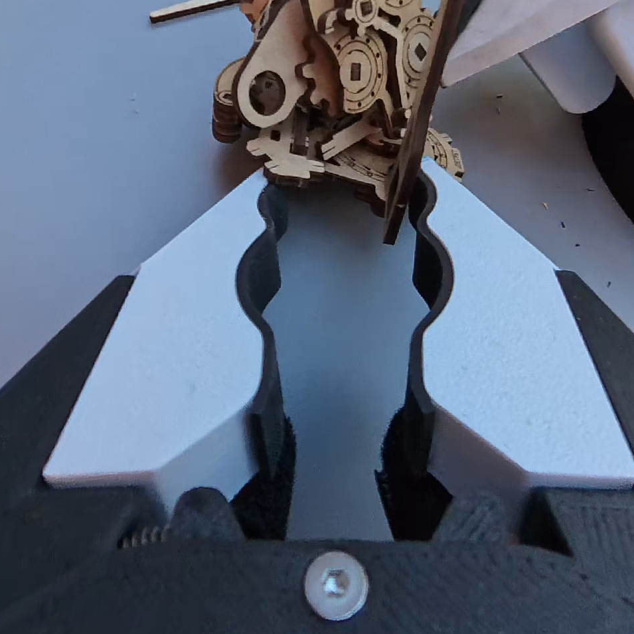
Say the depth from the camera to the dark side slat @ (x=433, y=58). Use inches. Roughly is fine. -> About 4 in
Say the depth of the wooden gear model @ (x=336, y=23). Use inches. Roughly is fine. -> About 4 in
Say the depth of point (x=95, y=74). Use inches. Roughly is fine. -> About 6 in
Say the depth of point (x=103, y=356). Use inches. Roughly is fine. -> About 3 in
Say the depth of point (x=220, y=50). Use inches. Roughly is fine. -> About 7 in
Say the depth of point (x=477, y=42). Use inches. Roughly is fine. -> About 5 in
